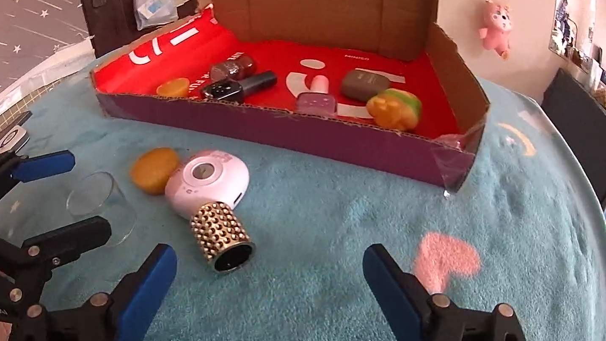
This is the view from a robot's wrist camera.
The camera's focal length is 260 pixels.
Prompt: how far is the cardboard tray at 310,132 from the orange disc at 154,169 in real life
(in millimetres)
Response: Looks like 107 millimetres.

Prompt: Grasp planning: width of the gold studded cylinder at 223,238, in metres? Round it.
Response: Best guess: 0.02 metres.

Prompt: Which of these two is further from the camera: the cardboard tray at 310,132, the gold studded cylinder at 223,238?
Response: The cardboard tray is further away.

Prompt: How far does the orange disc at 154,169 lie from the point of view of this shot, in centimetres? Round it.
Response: Roughly 17 centimetres.

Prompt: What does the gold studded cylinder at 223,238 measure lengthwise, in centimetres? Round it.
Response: Probably 4 centimetres.

